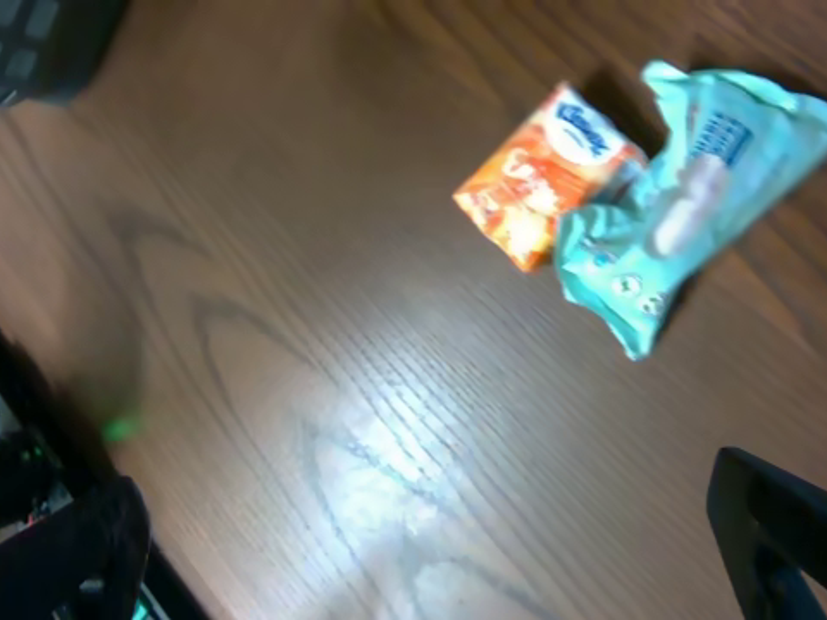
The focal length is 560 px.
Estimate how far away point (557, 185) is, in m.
0.245
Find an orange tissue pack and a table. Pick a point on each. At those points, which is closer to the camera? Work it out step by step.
Orange tissue pack: at (543, 173), depth ~ 24.8 cm
Table: at (295, 396), depth ~ 35.1 cm
Compare the depths: 24.8 < 35.1
Closer: orange tissue pack
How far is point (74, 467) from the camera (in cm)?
42.3
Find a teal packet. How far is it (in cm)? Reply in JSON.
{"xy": [691, 164], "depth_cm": 21.8}
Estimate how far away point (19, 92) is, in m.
0.377
